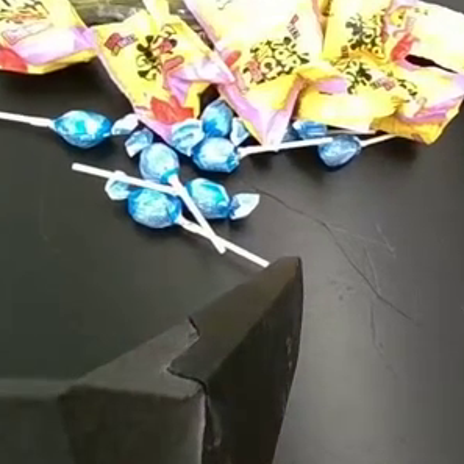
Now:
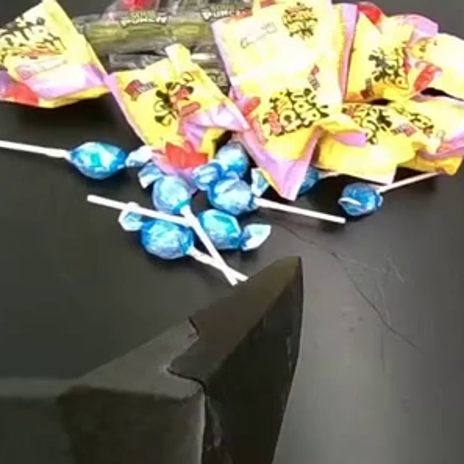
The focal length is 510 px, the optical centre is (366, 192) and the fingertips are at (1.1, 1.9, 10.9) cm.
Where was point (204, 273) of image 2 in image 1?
[192, 241]
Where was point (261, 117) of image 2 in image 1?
[242, 67]
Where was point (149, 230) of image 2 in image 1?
[135, 199]
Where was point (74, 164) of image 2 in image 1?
[58, 133]
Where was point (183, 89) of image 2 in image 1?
[166, 42]
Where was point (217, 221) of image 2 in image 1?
[206, 189]
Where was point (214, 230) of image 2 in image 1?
[203, 199]
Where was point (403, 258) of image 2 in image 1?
[393, 228]
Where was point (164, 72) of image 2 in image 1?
[144, 25]
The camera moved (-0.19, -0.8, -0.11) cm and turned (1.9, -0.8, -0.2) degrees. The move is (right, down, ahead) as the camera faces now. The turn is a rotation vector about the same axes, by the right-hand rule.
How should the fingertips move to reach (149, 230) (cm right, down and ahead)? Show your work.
Same point in image 1: (135, 199)
Lens distortion: small
Corrected for the turn = (135, 199) rotated by (-1.9, 0.8, 0.2) degrees = (143, 215)
Parallax in y = 215 − 230 = -15 px
Pixels from centre = 215 − 192 = 23 px
Depth = (focal length × move down − pixels from centre × move ahead) ÷ parallax = (510 × (-0.8) − 23 × (-0.11)) ÷ (-15) = (-408 − (-2.53)) ÷ (-15) = -405.47 ÷ (-15) = 27.0 cm
Right of the camera = (x − centre x) × depth ÷ focal length = (149 − 366) × 27.0 ÷ 510 = -11.5 cm
Down from the camera = (y − centre y) × depth ÷ focal length = (230 − 192) × 27.0 ÷ 510 = 2.0 cm
Offset = (right, down, depth) − fingertips = (-11.5, 2.0, 27.0) − (1.1, 1.9, 10.9) = (-12.6, 0.1, 16.1) cm
Would closing now pinch that exact spot? no
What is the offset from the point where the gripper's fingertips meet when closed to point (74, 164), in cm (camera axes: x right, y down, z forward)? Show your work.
Same point in image 1: (58, 133)
Lens distortion: small
Corrected for the turn = (58, 133) rotated by (-1.9, 0.8, 0.2) degrees = (69, 149)
Parallax in y = 149 − 164 = -15 px
Pixels from centre = 149 − 192 = -43 px
Depth = (focal length × move down − pixels from centre × move ahead) ÷ parallax = (510 × (-0.8) − (-43) × (-0.11)) ÷ (-15) = (-408 − 4.73) ÷ (-15) = -412.73 ÷ (-15) = 27.5 cm
Right of the camera ≈ -15.9 cm
Down from the camera ≈ -1.5 cm
Offset = (right, down, depth) − fingertips = (-15.9, -1.5, 27.5) − (1.1, 1.9, 10.9) = (-17.0, -3.4, 16.6) cm
Would closing now pinch that exact spot? no
